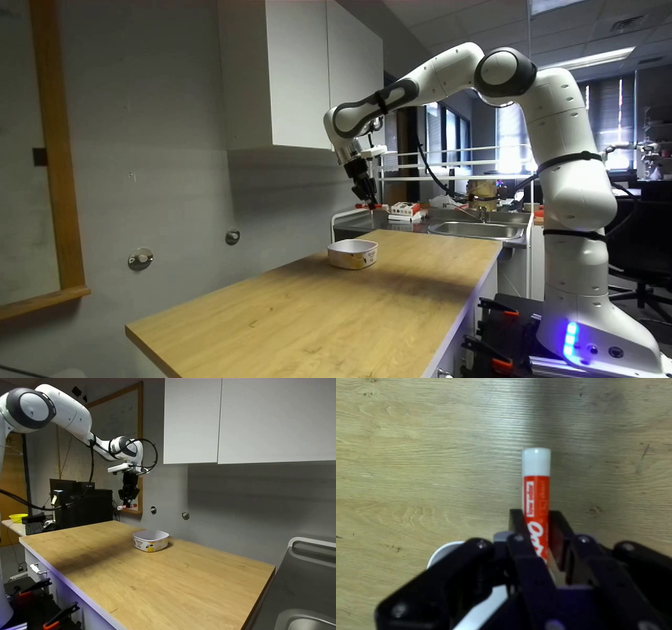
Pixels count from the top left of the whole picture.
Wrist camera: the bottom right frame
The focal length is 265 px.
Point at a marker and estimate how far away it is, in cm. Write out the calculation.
Position in the image: (536, 492)
Endpoints: (522, 504), (548, 505)
Size in the image = sqrt((548 - 522)**2 + (505 - 504)**2) = 26 px
Physical size ~ 1.7 cm
Depth = focal length * physical size / size in the image = 265 * 1.7 / 26 = 17.3 cm
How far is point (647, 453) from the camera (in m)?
0.370
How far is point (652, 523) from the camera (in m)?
0.369
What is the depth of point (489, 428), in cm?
40.5
